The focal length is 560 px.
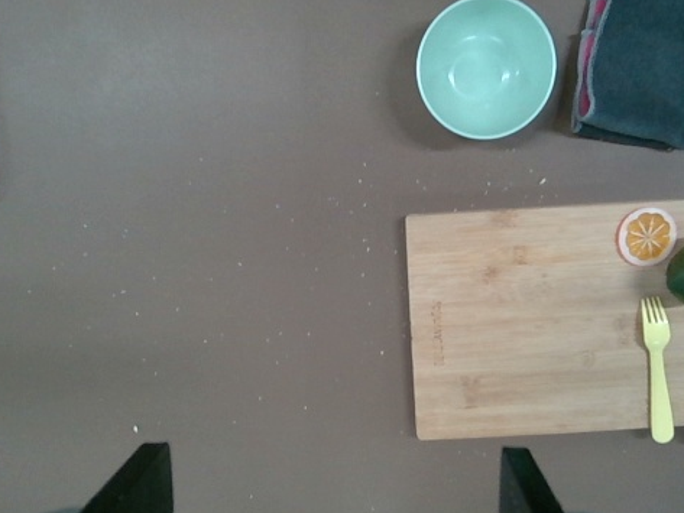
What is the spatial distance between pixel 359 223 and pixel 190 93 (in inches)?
8.15

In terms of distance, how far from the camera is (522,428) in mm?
572

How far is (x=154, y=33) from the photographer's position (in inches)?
21.41

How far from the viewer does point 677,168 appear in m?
0.523

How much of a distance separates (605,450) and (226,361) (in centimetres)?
41.7

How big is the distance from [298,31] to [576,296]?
1.225 ft

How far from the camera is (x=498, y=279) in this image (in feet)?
1.787

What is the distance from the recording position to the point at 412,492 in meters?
0.611

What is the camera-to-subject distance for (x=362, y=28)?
526 mm

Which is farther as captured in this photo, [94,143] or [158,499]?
[94,143]

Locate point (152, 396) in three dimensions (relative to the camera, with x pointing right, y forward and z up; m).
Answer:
(-0.203, 0.615, -0.151)

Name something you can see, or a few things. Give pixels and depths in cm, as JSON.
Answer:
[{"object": "cutting board", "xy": [570, 320], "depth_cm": 54.7}]

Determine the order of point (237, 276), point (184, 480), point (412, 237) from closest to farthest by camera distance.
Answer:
1. point (412, 237)
2. point (237, 276)
3. point (184, 480)

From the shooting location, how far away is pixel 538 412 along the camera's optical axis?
22.37 inches

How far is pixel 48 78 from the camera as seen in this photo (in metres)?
0.560

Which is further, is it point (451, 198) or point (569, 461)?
point (569, 461)

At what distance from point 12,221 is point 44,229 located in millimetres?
33

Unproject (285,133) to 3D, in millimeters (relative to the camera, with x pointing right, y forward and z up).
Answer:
(-54, 551, 120)
